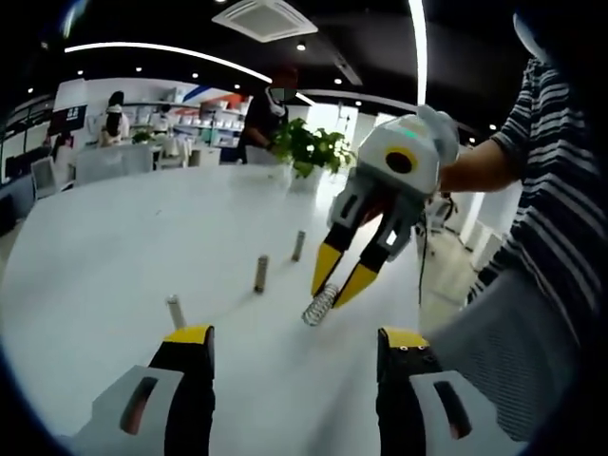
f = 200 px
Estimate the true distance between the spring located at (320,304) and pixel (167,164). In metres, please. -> Roughly 2.800 metres.
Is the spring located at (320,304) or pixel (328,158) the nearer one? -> The spring located at (320,304) is in front.
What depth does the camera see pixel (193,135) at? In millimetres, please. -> I'd say 3568 millimetres.
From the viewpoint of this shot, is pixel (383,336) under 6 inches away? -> yes
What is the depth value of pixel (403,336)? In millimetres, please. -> About 92 millimetres.
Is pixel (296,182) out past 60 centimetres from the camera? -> yes
